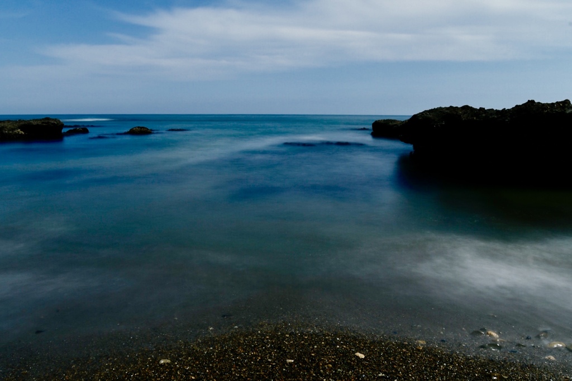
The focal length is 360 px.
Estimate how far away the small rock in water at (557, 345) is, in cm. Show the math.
Opposite edges: (546, 345), (565, 344)
Actual size: about 31.0 cm
Size in the image = sqrt((565 - 546)^2 + (345 - 344)^2) = 19 px
Distance from the camera = focal length * actual size / size in the image = 360 * 31.0 / 19 = 587.4 cm
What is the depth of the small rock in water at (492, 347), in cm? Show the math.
Opposite edges: (479, 346), (502, 347)
Actual size: about 37.3 cm
Size in the image = sqrt((502 - 479)^2 + (347 - 346)^2) = 23 px
Distance from the camera = focal length * actual size / size in the image = 360 * 37.3 / 23 = 583.8 cm
